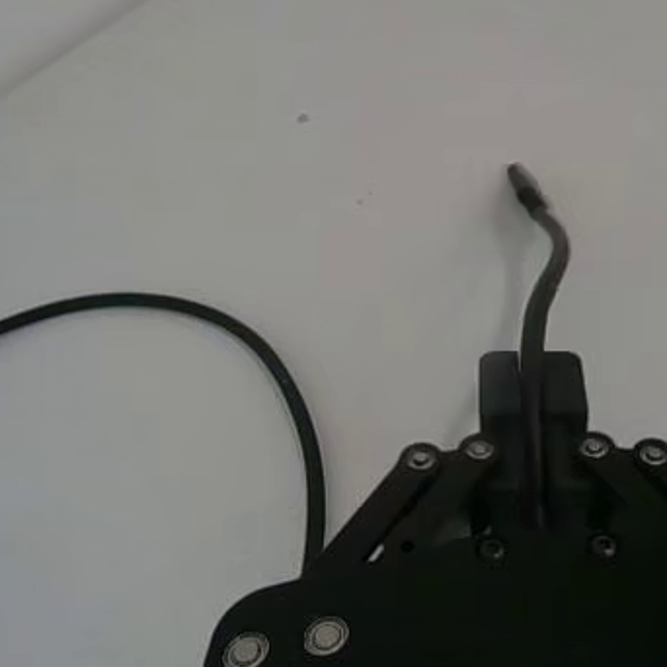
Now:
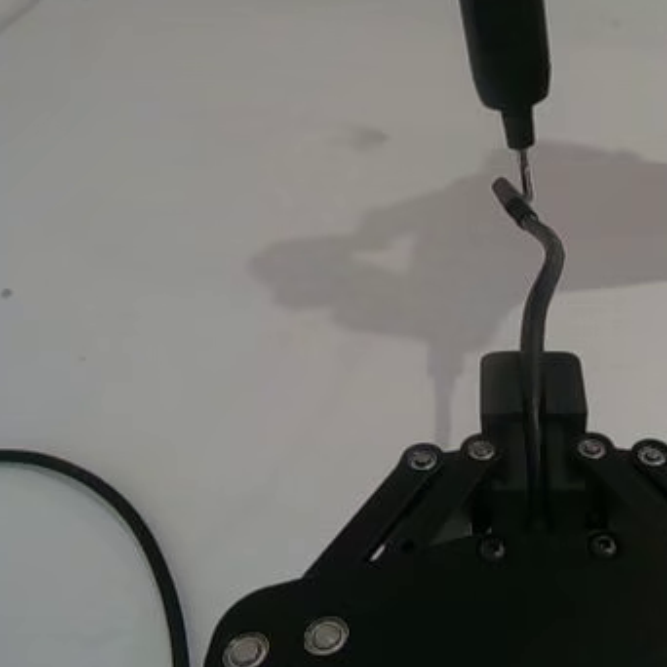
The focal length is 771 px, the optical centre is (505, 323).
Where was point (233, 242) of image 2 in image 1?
[559, 105]
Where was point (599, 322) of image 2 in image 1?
out of view
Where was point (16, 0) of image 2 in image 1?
out of view
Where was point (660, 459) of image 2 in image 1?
on the gripper
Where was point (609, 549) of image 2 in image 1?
on the gripper
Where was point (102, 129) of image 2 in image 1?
out of view
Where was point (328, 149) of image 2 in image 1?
out of view
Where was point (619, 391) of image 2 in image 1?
out of view
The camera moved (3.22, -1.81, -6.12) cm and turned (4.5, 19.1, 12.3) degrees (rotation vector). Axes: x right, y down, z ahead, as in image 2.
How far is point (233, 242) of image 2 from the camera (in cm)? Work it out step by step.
Same point in image 1: (559, 105)
Lens distortion: small
With the camera's turn undone = (559, 105) rotated by (-4.5, -19.1, -12.3) degrees = (257, 183)
Shift in y = 183 - 242 = -59 px
Pixels from centre = 183 - 323 = -140 px
Depth = (focal length * move down - pixels from centre * move ahead) / shift = (771 * (-1.81) - (-140) * (-6.12)) / (-59) = (-1395.51 - 856.8) / (-59) = -2252.31 / (-59) = 38.2 cm
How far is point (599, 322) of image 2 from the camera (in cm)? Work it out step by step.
Same point in image 1: out of view, so can't triangulate
Depth by eye: about 34.5 cm
